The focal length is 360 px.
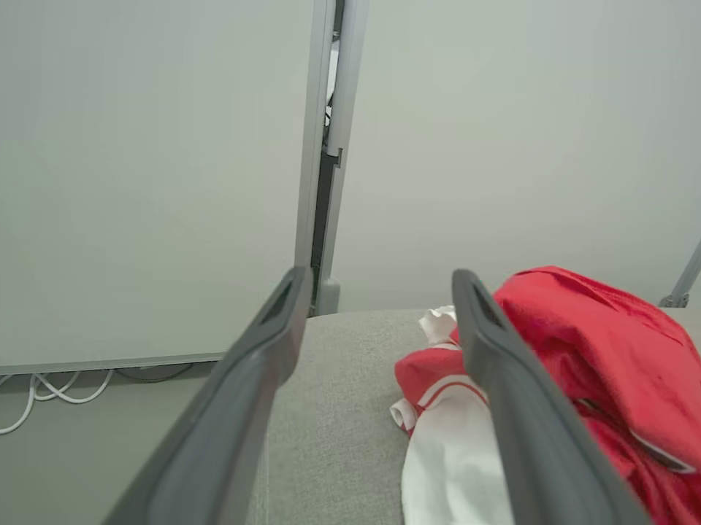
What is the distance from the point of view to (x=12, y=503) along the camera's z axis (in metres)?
0.525

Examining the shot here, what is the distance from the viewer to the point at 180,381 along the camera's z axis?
2.544ft

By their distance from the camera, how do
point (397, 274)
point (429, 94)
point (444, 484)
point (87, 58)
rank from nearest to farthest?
point (444, 484)
point (87, 58)
point (429, 94)
point (397, 274)

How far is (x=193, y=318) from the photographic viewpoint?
2.293 feet

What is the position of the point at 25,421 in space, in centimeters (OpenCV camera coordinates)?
(-56.7, 27.8, 64.6)

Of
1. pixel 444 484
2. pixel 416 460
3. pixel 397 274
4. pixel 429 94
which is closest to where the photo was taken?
pixel 444 484

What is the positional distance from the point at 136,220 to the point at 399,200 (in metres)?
0.445

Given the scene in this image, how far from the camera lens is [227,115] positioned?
556mm

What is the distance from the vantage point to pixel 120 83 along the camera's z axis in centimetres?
50.9

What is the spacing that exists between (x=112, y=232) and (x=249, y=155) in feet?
0.814

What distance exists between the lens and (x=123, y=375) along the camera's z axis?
767 millimetres

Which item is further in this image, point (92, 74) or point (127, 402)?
point (127, 402)

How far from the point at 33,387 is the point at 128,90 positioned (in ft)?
1.943

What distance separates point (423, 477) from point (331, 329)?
200mm

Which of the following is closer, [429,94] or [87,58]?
[87,58]

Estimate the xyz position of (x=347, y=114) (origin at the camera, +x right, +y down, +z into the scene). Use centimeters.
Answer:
(-0.5, -24.6, 59.3)

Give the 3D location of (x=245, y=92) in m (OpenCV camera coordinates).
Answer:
(-0.157, -0.256, 0.548)

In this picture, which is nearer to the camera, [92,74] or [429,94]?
[92,74]

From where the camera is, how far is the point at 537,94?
62.2 centimetres

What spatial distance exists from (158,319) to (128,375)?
0.191 meters

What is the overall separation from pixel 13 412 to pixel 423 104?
90.7 cm

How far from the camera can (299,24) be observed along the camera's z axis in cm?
52.0

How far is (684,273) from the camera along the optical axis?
89.5 cm
